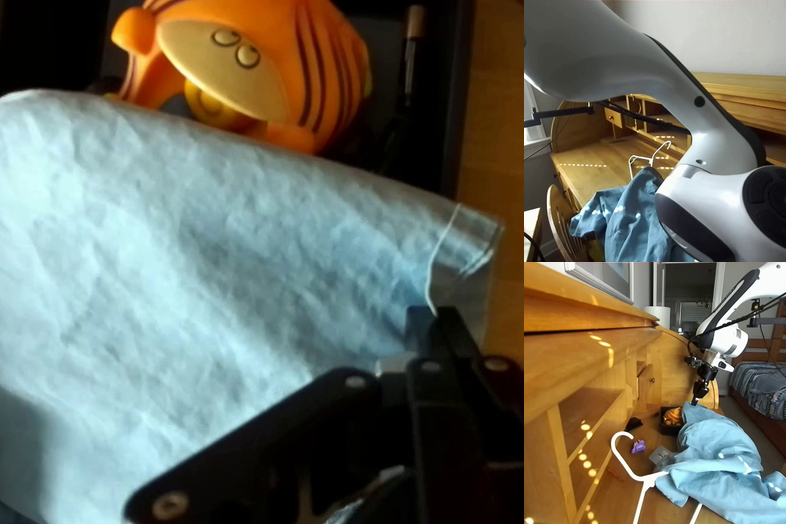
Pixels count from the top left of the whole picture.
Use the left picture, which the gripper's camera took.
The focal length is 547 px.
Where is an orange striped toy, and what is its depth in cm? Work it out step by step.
Location: (321, 67)
Opposite edges: (125, 77), (371, 77)
Size in pixels = 371 - 125 = 246 px
Actual size ≈ 8.0 cm
Distance = focal length * actual size / size in pixels = 547 * 8.0 / 246 = 17.8 cm
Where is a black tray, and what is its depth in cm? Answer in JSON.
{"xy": [461, 81], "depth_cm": 18.3}
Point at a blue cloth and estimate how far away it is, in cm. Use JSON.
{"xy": [157, 284], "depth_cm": 16.2}
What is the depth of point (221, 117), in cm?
16.8
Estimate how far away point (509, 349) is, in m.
0.232
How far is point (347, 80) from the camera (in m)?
0.178
